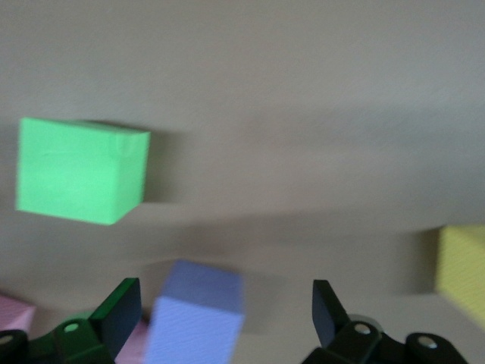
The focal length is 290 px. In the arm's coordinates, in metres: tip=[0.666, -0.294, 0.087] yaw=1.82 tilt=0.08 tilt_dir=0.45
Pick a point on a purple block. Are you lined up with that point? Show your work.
Purple block: pixel (16, 312)
Spot straight below the gripper: (231, 239)
Error right in the image: about -0.188 m
Error up in the image: about -0.059 m
Image right, in the arm's axes = (cos(yaw), sin(yaw)) = (cos(1.82), sin(1.82)) = (-0.247, 0.969)
Image up, in the arm's axes = (-sin(yaw), cos(yaw)) = (-0.969, -0.247)
Move = error right * image right + error up * image up = -0.188 * (-0.247, 0.969) + (-0.059) * (-0.969, -0.247) = (0.104, -0.168) m
New position = tip + move = (0.666, -0.294) + (0.104, -0.168) = (0.770, -0.462) m
Length of the move = sqrt(0.104^2 + (-0.168)^2) = 0.198 m
Lined up (within 0.02 m)? 0.198 >= 0.02, so no
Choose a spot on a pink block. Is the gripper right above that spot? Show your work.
Pink block: pixel (133, 353)
Spot straight below the gripper: (231, 239)
Error right in the image: about -0.084 m
Error up in the image: about -0.089 m
Image right, in the arm's axes = (cos(yaw), sin(yaw)) = (cos(1.82), sin(1.82)) = (-0.247, 0.969)
Image up, in the arm's axes = (-sin(yaw), cos(yaw)) = (-0.969, -0.247)
Move = error right * image right + error up * image up = -0.084 * (-0.247, 0.969) + (-0.089) * (-0.969, -0.247) = (0.107, -0.059) m
New position = tip + move = (0.666, -0.294) + (0.107, -0.059) = (0.773, -0.353) m
Length of the move = sqrt(0.107^2 + (-0.059)^2) = 0.122 m
Lined up (within 0.02 m)? 0.122 >= 0.02, so no
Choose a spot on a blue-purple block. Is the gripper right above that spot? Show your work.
Blue-purple block: pixel (198, 315)
Spot straight below the gripper: (231, 239)
Error right in the image: about -0.022 m
Error up in the image: about -0.034 m
Image right, in the arm's axes = (cos(yaw), sin(yaw)) = (cos(1.82), sin(1.82)) = (-0.247, 0.969)
Image up, in the arm's axes = (-sin(yaw), cos(yaw)) = (-0.969, -0.247)
Move = error right * image right + error up * image up = -0.022 * (-0.247, 0.969) + (-0.034) * (-0.969, -0.247) = (0.038, -0.013) m
New position = tip + move = (0.666, -0.294) + (0.038, -0.013) = (0.704, -0.307) m
Length of the move = sqrt(0.038^2 + (-0.013)^2) = 0.040 m
Lined up (within 0.02 m)? 0.040 >= 0.02, so no
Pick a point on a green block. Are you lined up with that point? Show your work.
Green block: pixel (81, 168)
Spot straight below the gripper: (231, 239)
Error right in the image: about -0.090 m
Error up in the image: about 0.070 m
Image right, in the arm's axes = (cos(yaw), sin(yaw)) = (cos(1.82), sin(1.82)) = (-0.247, 0.969)
Image up, in the arm's axes = (-sin(yaw), cos(yaw)) = (-0.969, -0.247)
Move = error right * image right + error up * image up = -0.090 * (-0.247, 0.969) + 0.070 * (-0.969, -0.247) = (-0.046, -0.104) m
New position = tip + move = (0.666, -0.294) + (-0.046, -0.104) = (0.620, -0.398) m
Length of the move = sqrt((-0.046)^2 + (-0.104)^2) = 0.114 m
Lined up (within 0.02 m)? 0.114 >= 0.02, so no
